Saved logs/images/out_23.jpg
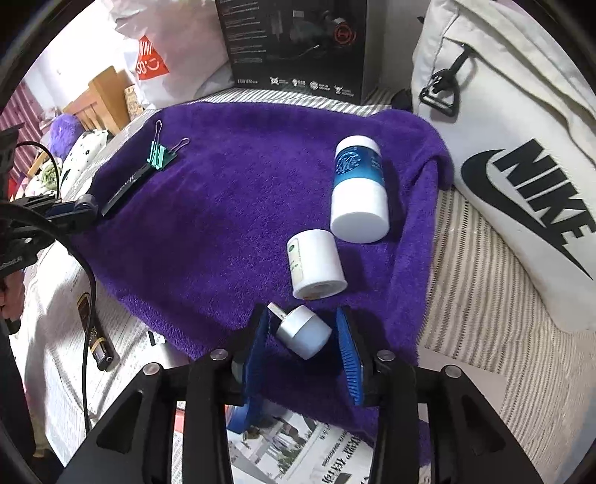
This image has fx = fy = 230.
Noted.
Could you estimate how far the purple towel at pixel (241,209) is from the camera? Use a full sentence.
The purple towel at pixel (241,209) sits 0.170 m from the camera.

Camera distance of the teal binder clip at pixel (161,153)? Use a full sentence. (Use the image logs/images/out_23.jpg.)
The distance from the camera to the teal binder clip at pixel (161,153) comes out to 0.197 m.

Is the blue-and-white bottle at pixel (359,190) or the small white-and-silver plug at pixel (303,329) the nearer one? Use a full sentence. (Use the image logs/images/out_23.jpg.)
The nearer to the camera, of the blue-and-white bottle at pixel (359,190) and the small white-and-silver plug at pixel (303,329), is the small white-and-silver plug.

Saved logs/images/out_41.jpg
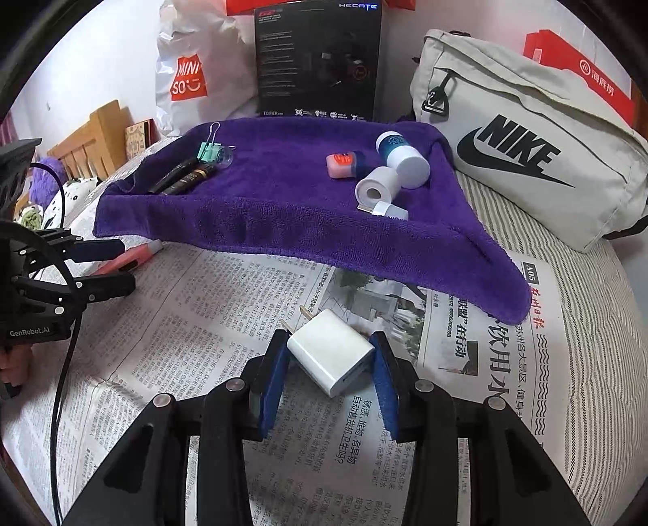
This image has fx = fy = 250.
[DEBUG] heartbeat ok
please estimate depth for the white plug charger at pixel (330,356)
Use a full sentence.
The scene depth at the white plug charger at pixel (330,356) is 0.098 m.

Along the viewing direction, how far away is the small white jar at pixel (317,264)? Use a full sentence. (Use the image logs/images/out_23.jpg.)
The small white jar at pixel (317,264) lies at roughly 0.115 m from the camera.

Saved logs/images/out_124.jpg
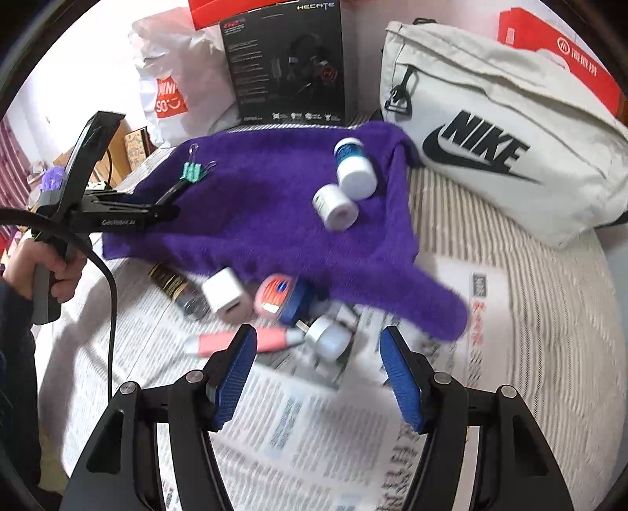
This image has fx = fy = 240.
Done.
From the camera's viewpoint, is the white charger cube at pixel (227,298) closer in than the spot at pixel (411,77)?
yes

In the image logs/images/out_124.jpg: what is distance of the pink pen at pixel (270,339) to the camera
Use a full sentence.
From where the picture was taken, the pink pen at pixel (270,339) is about 0.150 m away.

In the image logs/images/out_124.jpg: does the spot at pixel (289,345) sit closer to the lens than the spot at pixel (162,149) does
yes

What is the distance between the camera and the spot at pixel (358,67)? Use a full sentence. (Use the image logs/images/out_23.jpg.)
The scene depth at the spot at pixel (358,67) is 0.196 m.

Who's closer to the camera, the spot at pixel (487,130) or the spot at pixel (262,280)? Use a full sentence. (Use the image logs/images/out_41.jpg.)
Looking at the spot at pixel (487,130) and the spot at pixel (262,280), the camera sits closer to the spot at pixel (262,280).

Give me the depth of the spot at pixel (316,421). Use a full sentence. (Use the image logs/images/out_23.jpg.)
From the lens, the spot at pixel (316,421) is about 0.106 m away.

